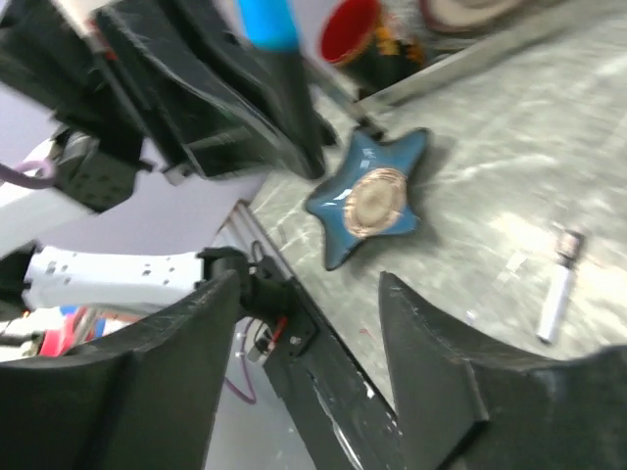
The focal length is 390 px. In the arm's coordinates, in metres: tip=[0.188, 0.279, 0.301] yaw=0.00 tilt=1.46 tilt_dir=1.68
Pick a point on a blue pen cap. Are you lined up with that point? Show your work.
Blue pen cap: at (270, 29)
Where the gripper would land if lowered vertically: (553, 381)
Offset right in the image ≈ 0.029 m (as if seen from straight overhead; perspective puts the point's pixel left of the landing spot)
Offset up in the image ≈ 0.076 m
Image right, in the arm's axes = (cos(yaw), sin(yaw)) = (cos(0.00), sin(0.00)) = (1.000, 0.000)
Image up, in the arm's axes = (-sin(yaw), cos(yaw)) = (0.000, 1.000)
Move = offset right × image right + offset up × image up = 0.029 × (1.000, 0.000) + 0.076 × (0.000, 1.000) = (0.029, 0.076) m
Goal = tip + move = (0.188, 0.279) + (0.029, 0.076) = (0.217, 0.355) m
Distance to move = √(0.029² + 0.076²) = 0.081 m
Lined up (within 0.02 m)? 0.081 ≥ 0.02, so no
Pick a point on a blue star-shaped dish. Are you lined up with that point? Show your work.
Blue star-shaped dish: at (375, 170)
Where the gripper would land if lowered vertically: (553, 381)
Offset right in the image ≈ -0.145 m
Offset up in the image ≈ 0.302 m
Image right, in the arm's axes = (cos(yaw), sin(yaw)) = (cos(0.00), sin(0.00)) = (1.000, 0.000)
Image up, in the arm's axes = (-sin(yaw), cos(yaw)) = (0.000, 1.000)
Move = offset right × image right + offset up × image up = -0.145 × (1.000, 0.000) + 0.302 × (0.000, 1.000) = (-0.145, 0.302) m
Goal = tip + move = (0.188, 0.279) + (-0.145, 0.302) = (0.043, 0.581) m
Distance to move = √((-0.145)² + 0.302²) = 0.335 m
Lined up (within 0.02 m)? 0.335 ≥ 0.02, so no
